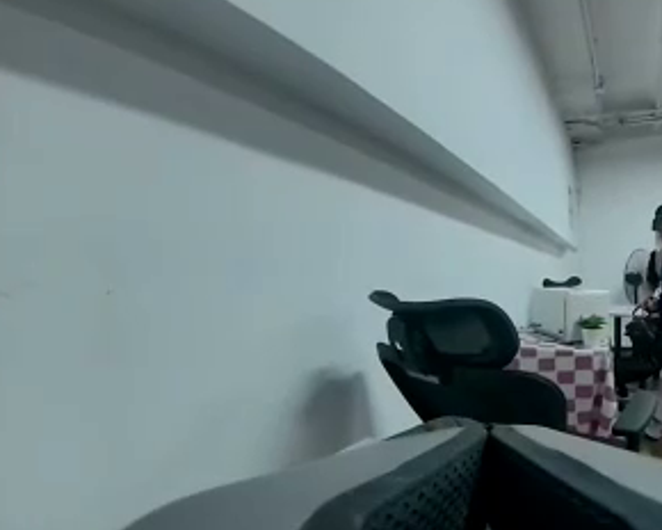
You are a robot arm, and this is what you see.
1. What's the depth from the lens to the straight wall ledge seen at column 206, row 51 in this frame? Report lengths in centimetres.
62.5 centimetres
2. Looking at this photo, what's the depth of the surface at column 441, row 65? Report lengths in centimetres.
99.0 centimetres
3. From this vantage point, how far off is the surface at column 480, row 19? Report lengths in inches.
49.4 inches
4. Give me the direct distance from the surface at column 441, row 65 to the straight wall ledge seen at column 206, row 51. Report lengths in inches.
28.7 inches
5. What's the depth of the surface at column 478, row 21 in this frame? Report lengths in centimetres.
124.5 centimetres
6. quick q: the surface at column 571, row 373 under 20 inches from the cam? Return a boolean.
false
